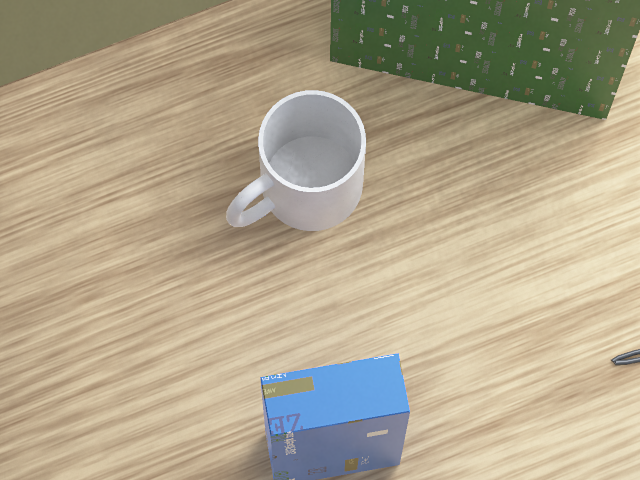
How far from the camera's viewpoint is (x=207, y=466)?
5.168 ft

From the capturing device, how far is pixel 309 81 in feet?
5.432

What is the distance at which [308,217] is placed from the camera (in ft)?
5.223

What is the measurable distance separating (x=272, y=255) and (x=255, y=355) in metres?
0.074

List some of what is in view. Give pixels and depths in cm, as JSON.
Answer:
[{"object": "box", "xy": [335, 418], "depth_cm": 140.7}]

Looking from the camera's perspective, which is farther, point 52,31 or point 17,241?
point 52,31

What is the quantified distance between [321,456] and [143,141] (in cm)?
28.9

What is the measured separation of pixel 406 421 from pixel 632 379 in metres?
0.229

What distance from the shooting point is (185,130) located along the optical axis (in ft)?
5.396

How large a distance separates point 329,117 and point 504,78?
12.9cm

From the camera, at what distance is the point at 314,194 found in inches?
60.67

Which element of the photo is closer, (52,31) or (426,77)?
(426,77)

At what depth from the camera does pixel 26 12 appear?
2429 mm

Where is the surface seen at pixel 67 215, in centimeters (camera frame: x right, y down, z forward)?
(-18.0, -1.7, 162.6)

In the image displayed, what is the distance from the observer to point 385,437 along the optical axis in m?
1.472

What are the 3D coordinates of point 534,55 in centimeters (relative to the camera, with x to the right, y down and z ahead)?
(14.7, -12.6, 156.1)

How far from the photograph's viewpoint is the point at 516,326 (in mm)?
1604

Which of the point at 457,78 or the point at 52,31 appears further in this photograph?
the point at 52,31
